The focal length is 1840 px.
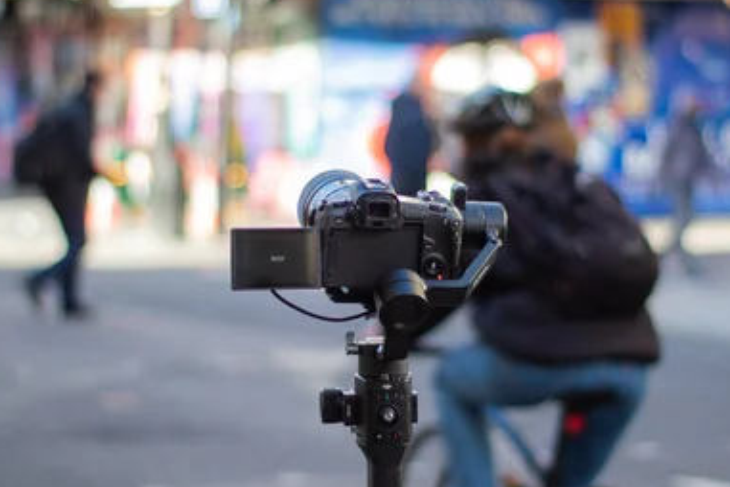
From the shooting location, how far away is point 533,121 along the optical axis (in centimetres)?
513

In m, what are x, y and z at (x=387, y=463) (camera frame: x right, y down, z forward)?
(0.04, 0.39, 3.28)

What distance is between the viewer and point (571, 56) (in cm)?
2815

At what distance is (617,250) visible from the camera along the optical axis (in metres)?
4.76

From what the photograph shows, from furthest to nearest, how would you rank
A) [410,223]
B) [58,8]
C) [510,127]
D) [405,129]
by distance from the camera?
[58,8] → [405,129] → [510,127] → [410,223]

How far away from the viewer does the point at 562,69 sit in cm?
2810

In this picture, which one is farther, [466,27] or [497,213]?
[466,27]

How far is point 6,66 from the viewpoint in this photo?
38112 millimetres

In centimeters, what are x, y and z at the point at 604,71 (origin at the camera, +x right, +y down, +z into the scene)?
(372, -266, 2848)

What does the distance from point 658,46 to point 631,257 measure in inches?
980

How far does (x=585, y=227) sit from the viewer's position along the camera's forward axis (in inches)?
190

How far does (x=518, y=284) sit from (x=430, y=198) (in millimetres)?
1598

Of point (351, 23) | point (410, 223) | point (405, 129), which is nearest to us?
point (410, 223)

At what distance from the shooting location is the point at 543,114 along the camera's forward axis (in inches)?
203

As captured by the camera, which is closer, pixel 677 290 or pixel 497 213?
pixel 497 213

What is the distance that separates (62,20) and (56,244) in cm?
1379

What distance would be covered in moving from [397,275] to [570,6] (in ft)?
84.9

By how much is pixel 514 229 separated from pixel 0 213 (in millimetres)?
24691

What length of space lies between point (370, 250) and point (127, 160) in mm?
22726

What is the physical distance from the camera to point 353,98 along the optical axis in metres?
27.5

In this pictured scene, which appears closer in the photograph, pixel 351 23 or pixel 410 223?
pixel 410 223

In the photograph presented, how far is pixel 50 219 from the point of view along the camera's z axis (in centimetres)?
2673

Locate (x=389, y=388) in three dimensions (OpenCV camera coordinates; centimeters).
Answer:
(4, 26, 328)
